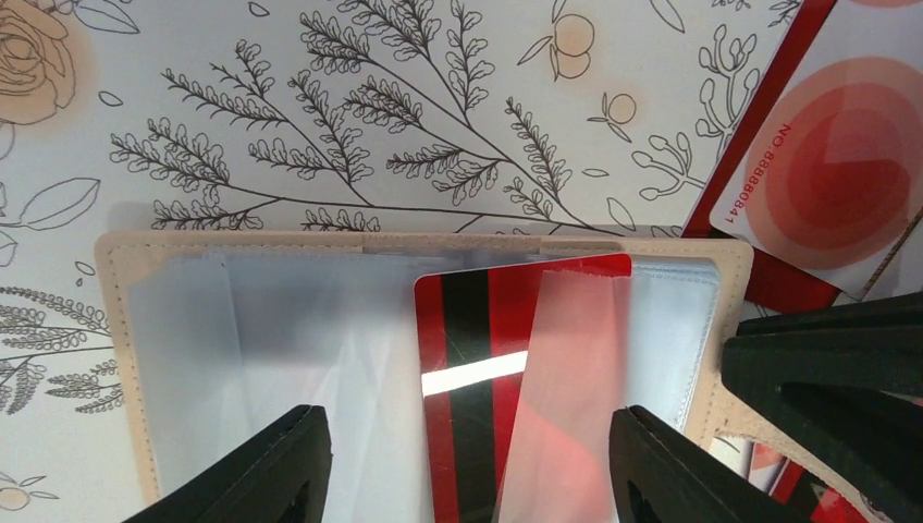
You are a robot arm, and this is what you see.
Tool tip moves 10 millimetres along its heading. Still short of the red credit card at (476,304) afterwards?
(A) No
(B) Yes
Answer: (B)
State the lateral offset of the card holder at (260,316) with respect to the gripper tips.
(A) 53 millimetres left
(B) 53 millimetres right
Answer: (A)
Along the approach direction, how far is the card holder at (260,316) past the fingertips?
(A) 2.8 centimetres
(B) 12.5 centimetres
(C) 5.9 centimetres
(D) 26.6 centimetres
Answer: (A)
